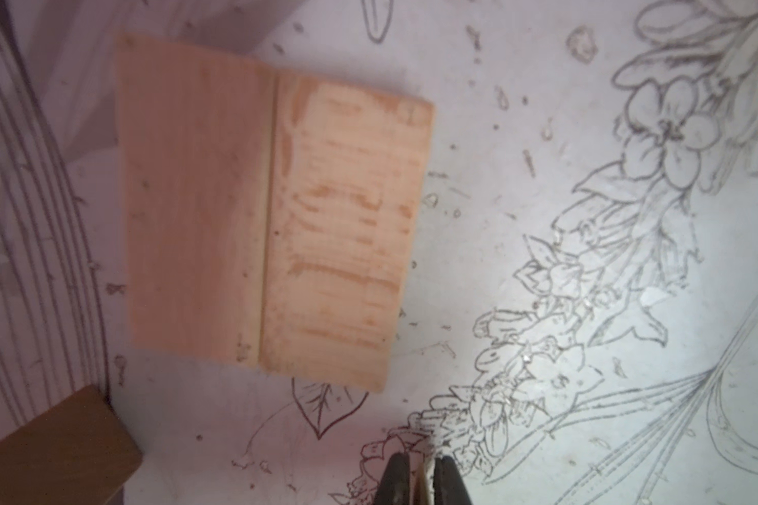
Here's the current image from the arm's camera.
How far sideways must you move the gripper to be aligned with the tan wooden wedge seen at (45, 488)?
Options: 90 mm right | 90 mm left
90 mm left
